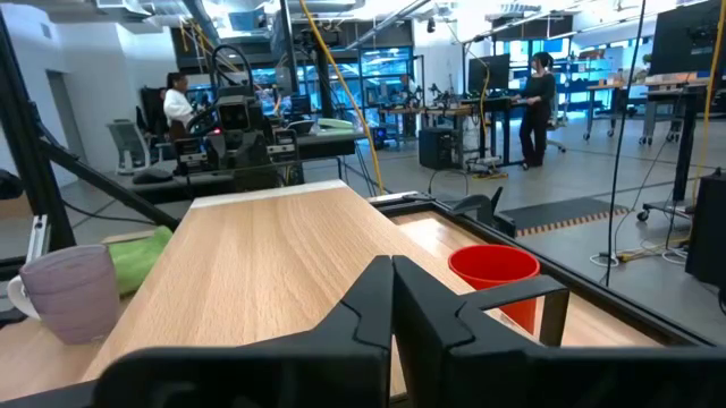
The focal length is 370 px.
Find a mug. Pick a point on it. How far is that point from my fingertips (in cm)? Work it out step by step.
Where the fingertips would meet: pixel (395, 269), depth ≈ 10.9 cm
Mug: pixel (61, 290), depth ≈ 40.4 cm
Ahead = object depth - fingertip depth = 40.4 - 10.9 = 29.5 cm
Right of the fingertips ≈ -34.0 cm
Down from the fingertips ≈ 7.5 cm
Total distance = √(ahead² + right² + down²) = √(29.5² + (-34.0)² + 7.5²) = 45.6 cm
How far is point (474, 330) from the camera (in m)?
0.063
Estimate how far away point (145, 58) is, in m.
4.962
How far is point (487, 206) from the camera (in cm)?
79.7
